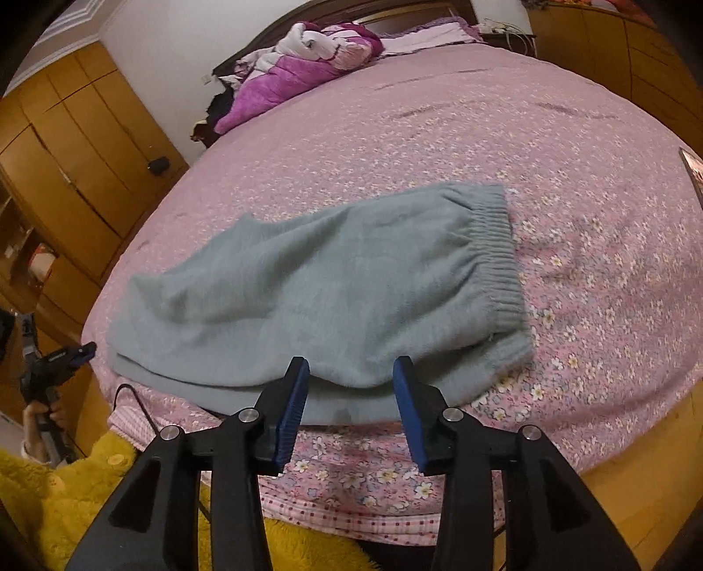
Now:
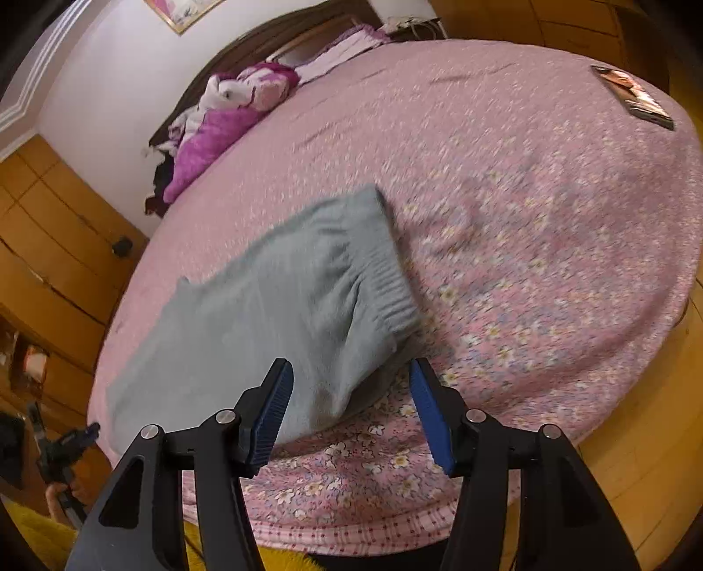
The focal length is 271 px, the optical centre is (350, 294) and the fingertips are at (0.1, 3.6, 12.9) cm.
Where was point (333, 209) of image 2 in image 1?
[460, 187]
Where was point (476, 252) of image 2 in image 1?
[571, 287]
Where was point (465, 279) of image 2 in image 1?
[562, 309]
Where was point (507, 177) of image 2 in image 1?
[606, 230]
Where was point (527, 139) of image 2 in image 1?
[625, 201]
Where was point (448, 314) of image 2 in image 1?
[545, 335]
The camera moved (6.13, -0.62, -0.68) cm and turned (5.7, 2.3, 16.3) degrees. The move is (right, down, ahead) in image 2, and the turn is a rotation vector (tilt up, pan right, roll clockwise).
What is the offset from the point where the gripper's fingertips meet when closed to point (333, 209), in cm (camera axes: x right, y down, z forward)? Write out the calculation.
Match in image 1: (460, 187)
Lens distortion: too large to triangulate
Depth by eye ≈ 20.6 cm
Right of the camera ≈ -1.3 cm
Down from the camera ≈ -6.7 cm
Offset = (right, down, depth) - fingertips = (-1.3, -6.7, 20.6) - (0.1, 3.6, 12.9) = (-1.4, -10.3, 7.7) cm
If I closed now, would that point be between the fingertips? no
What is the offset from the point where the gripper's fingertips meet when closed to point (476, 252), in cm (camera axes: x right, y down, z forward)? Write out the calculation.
Match in image 1: (571, 287)
Lens distortion: too large to triangulate
Depth by eye ≈ 14.7 cm
Right of the camera ≈ 7.5 cm
Down from the camera ≈ -2.5 cm
Offset = (right, down, depth) - fingertips = (7.5, -2.5, 14.7) - (0.1, 3.6, 12.9) = (7.4, -6.1, 1.8) cm
If I closed now, would that point be between the fingertips? no
